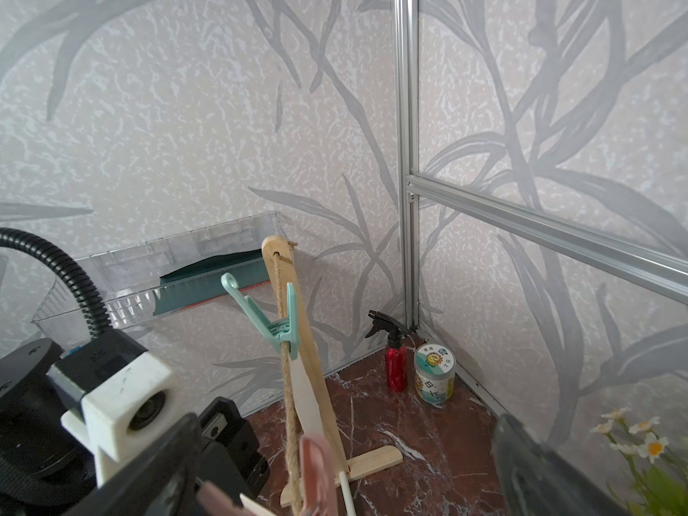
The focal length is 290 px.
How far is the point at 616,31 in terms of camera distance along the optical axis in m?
0.29

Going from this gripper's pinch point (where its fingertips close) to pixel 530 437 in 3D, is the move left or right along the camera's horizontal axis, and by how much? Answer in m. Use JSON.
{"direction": "right", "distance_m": 0.050}

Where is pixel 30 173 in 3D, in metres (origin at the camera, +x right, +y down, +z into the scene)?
(-0.438, -0.110, 0.406)

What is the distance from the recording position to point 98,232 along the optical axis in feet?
1.52

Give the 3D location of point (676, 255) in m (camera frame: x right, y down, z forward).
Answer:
(0.346, -0.002, 0.299)

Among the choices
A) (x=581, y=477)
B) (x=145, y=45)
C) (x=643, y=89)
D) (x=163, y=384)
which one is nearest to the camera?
(x=581, y=477)

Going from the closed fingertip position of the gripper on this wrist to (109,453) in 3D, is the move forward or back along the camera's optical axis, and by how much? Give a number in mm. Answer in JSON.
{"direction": "forward", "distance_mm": 28}

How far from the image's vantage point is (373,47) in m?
0.53

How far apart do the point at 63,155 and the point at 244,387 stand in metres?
0.54

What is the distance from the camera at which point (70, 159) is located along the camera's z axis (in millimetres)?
417

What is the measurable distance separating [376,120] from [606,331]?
494mm

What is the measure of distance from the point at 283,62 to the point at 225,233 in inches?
11.45

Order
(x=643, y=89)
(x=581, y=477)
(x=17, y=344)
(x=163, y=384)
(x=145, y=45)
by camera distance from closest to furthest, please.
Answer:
(x=581, y=477)
(x=163, y=384)
(x=643, y=89)
(x=145, y=45)
(x=17, y=344)

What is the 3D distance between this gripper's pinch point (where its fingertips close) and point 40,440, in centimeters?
19.9

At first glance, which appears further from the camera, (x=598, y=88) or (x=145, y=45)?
(x=145, y=45)

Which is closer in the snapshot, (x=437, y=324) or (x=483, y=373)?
(x=483, y=373)

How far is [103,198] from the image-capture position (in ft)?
1.48

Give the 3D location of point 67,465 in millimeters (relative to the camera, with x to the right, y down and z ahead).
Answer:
(-172, 121, 180)

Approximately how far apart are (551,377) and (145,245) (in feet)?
2.36

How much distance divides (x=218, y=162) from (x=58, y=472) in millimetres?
423

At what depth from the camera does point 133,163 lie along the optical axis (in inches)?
17.66

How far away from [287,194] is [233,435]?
0.43 metres

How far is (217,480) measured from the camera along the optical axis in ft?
0.52

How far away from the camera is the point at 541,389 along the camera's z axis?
51.0 centimetres

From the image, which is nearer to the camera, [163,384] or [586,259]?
[163,384]

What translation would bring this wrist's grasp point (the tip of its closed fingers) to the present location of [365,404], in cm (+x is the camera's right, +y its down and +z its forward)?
(4.6, 24.9, 54.1)

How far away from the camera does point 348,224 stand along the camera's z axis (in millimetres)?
649
